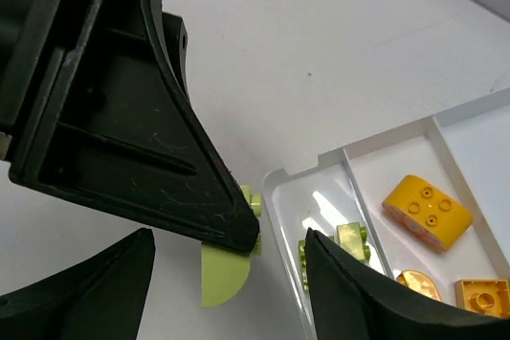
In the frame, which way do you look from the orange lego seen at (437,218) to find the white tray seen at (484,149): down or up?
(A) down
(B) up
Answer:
B
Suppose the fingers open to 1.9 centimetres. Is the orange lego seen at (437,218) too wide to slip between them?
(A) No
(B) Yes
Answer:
B
